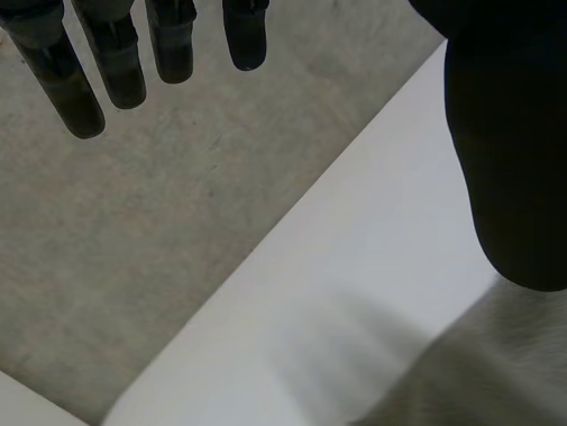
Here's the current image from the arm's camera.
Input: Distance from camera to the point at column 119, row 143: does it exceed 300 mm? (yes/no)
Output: yes
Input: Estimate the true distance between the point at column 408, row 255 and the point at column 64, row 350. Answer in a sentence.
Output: I get 479 mm.
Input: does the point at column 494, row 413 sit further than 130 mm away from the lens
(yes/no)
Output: yes
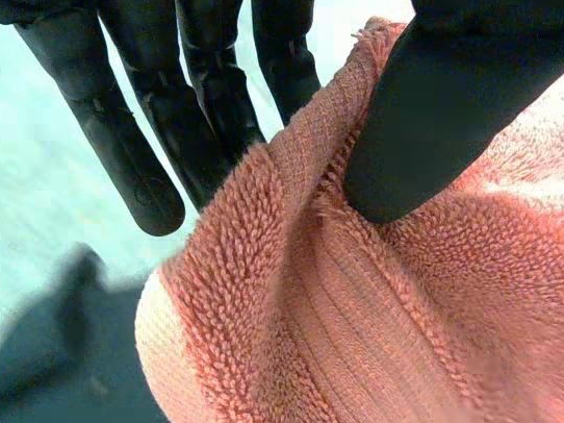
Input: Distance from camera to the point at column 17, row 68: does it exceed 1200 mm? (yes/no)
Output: no
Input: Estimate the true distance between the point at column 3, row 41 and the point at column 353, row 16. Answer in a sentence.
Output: I get 511 mm.
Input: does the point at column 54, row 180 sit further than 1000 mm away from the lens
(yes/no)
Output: no
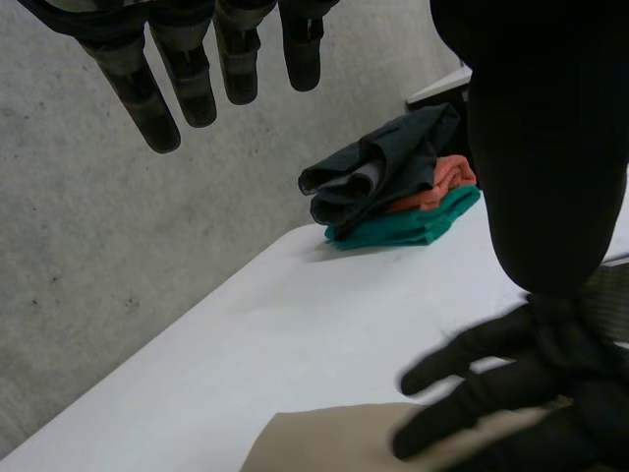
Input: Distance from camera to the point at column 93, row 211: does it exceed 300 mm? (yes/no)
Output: yes
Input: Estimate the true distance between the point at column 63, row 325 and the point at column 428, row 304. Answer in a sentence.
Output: I get 514 mm.
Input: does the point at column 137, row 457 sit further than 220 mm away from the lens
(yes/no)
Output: yes
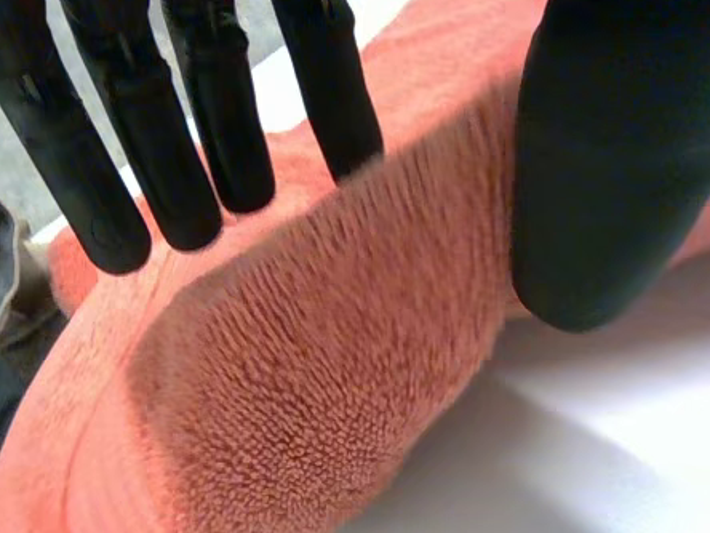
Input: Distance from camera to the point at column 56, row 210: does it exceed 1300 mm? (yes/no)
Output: no
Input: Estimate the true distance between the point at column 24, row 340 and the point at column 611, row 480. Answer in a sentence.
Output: I get 272 mm.
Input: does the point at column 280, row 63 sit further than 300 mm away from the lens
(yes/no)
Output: yes
